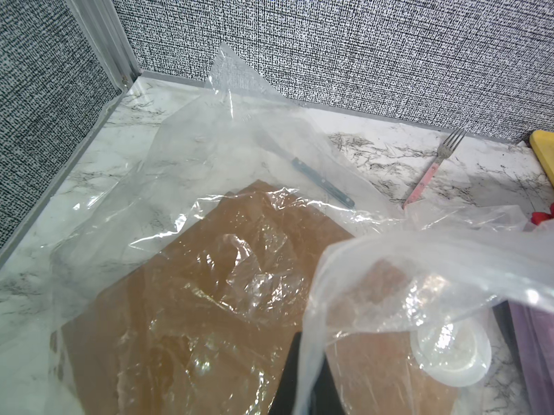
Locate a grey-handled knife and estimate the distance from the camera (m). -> column 321, row 183, 0.339 m
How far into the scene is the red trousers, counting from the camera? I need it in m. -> not visible
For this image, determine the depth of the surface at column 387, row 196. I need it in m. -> 0.342 m
